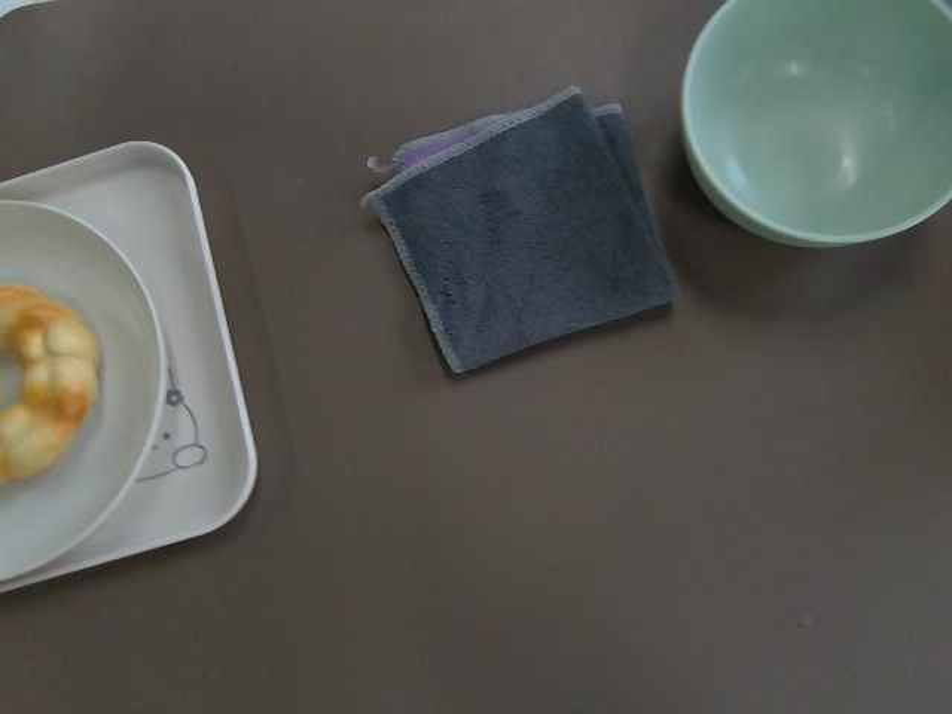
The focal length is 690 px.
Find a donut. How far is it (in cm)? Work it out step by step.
Position in the image: (57, 350)
Opposite edges: (49, 299), (49, 466)
Span in pixels = 466 - 299 = 167 px
True span ≈ 8.7 cm
Depth = focal length × true span / span in pixels = 690 × 8.7 / 167 = 35.9 cm
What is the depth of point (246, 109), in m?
0.391
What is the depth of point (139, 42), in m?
0.403
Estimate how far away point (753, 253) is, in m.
0.353
